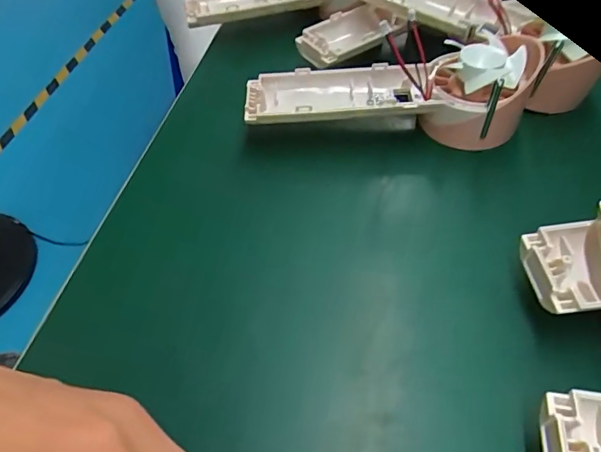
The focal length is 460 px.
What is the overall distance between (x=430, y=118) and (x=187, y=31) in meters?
0.812

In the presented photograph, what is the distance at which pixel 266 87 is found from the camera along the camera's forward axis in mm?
298

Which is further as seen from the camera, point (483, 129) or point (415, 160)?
point (415, 160)

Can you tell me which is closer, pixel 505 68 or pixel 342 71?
pixel 505 68

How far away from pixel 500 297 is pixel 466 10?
0.219 meters

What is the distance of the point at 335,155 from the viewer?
32.0 centimetres

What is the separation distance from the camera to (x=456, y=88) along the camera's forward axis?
0.291 meters

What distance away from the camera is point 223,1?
0.394m

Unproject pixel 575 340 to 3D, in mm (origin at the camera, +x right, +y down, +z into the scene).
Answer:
(121, 50, 203)

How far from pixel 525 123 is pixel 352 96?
0.377ft

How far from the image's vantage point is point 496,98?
263mm

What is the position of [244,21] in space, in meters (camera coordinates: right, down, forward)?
(-0.046, -0.168, 0.378)

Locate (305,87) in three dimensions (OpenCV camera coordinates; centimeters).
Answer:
(0.3, -9.1, 30.2)

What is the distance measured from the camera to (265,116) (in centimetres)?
28.0

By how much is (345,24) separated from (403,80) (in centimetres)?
9.0

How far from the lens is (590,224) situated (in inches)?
8.44

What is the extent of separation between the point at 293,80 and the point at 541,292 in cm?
19.3

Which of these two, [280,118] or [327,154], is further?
[327,154]

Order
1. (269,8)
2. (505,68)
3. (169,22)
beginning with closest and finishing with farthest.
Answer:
(505,68) → (269,8) → (169,22)

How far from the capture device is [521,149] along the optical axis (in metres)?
0.296

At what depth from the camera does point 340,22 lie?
0.354 metres

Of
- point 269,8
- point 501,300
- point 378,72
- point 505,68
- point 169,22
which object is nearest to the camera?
point 501,300

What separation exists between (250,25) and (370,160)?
0.160 metres
